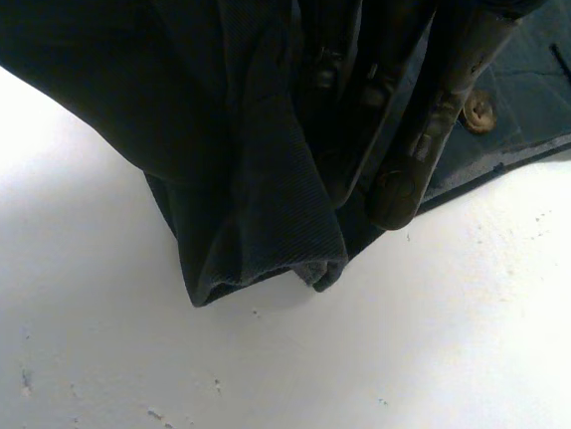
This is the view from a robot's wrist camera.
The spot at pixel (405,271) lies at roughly 14.4 cm from the camera.
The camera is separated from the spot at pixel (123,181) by 11.7 cm.
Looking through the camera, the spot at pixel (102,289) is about 10.6 cm away.
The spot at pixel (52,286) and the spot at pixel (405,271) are 11.4 cm apart.
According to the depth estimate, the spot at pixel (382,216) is 11.1 cm from the camera.
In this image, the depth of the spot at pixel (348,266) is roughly 13.6 cm.
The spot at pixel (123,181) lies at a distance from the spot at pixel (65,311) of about 4.0 cm.
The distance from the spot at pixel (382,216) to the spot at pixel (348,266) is 3.1 cm.
